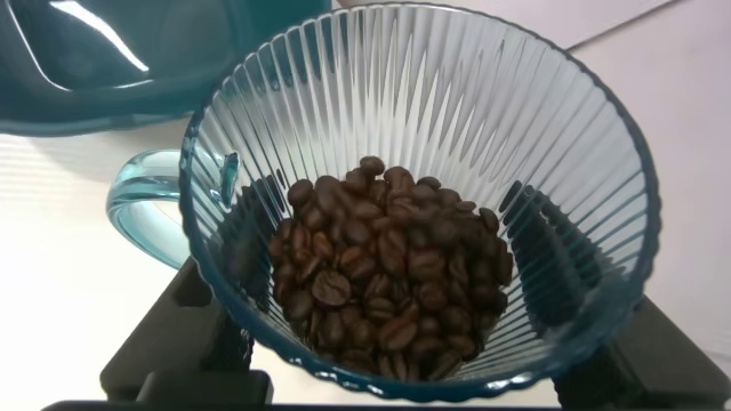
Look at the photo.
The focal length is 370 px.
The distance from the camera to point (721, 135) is 273 mm.
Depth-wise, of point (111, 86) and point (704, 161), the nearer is point (111, 86).
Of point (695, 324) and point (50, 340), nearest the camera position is point (50, 340).
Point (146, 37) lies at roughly 243 mm from the camera.
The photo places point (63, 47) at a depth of 223 mm.
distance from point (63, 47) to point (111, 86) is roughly 32 mm
